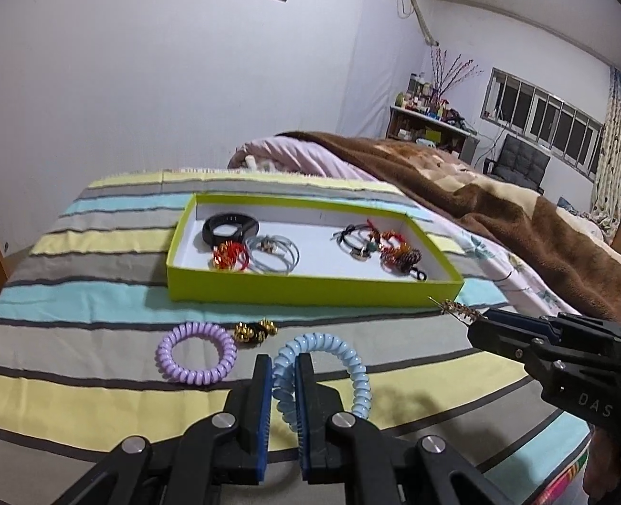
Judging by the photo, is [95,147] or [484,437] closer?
[484,437]

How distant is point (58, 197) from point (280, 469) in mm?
1313

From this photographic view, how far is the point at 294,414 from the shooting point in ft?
0.364

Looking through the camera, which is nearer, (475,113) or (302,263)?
(302,263)

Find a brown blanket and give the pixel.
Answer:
(501, 216)

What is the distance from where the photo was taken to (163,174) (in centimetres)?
43.8

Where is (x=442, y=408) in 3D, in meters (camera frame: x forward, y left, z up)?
(0.177, -0.100, -0.109)

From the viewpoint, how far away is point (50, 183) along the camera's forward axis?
81.8cm

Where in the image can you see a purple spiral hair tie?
[196,358]

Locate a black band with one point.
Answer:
[230,229]

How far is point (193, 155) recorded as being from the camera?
128.2 cm

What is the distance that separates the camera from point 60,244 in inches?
9.45

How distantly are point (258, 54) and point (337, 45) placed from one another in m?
0.606

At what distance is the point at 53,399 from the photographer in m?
0.114

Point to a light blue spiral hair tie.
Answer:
(348, 364)

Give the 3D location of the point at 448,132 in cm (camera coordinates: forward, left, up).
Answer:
(217.2, -119.2, 104.4)

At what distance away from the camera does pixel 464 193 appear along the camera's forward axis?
2.405 feet

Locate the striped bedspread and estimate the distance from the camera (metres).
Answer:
[71,388], 0.126 metres

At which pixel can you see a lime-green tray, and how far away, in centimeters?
(315, 290), 23.2 centimeters

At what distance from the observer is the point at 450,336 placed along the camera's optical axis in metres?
0.246

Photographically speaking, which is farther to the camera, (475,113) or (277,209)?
(475,113)

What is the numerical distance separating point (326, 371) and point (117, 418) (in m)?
0.142

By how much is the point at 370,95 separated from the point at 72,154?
197.3 centimetres
